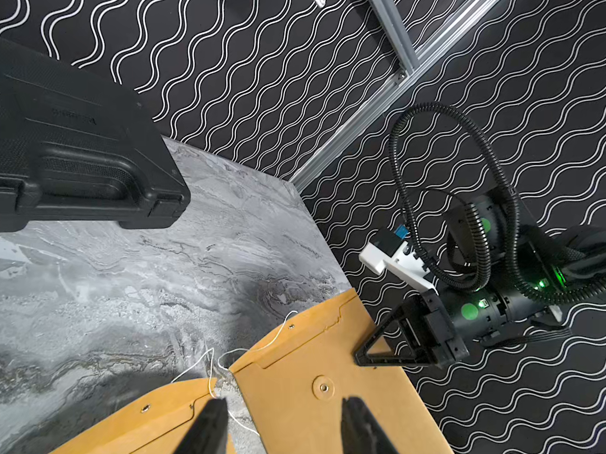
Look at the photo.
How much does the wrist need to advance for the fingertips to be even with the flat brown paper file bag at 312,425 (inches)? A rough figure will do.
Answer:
6 inches
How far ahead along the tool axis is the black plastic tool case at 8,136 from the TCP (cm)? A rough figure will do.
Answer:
19 centimetres
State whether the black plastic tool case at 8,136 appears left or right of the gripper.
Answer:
left
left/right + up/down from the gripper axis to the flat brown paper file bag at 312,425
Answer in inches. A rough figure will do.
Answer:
1 inch to the right / 9 inches down
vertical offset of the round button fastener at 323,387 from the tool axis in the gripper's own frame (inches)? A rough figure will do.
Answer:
8 inches down
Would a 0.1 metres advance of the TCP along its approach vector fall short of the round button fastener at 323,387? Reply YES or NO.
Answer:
YES
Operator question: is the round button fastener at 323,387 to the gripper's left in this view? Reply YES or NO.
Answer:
NO
